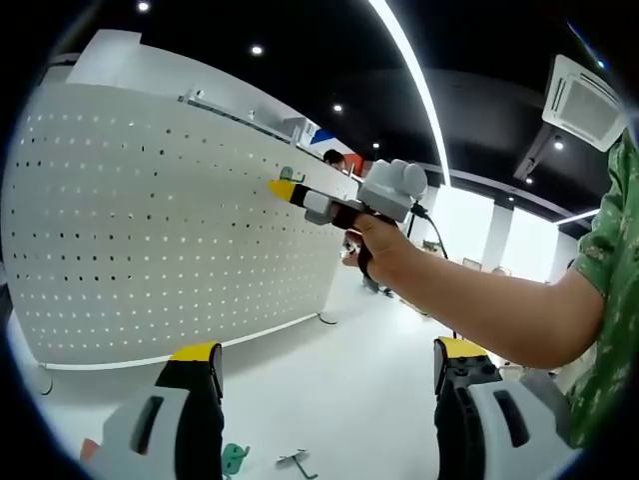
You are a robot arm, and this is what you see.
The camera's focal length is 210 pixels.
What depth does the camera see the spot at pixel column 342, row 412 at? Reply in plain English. 10.1 inches, roughly.
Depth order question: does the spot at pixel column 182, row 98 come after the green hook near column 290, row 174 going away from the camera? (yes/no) Yes.
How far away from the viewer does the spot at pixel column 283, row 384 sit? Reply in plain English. Looks like 11.5 inches.
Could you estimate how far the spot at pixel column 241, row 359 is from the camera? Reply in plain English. Roughly 12.5 inches from the viewpoint.
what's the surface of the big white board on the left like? it's covered in rows of small round holes.
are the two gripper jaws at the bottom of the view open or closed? open
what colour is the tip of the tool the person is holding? yellow
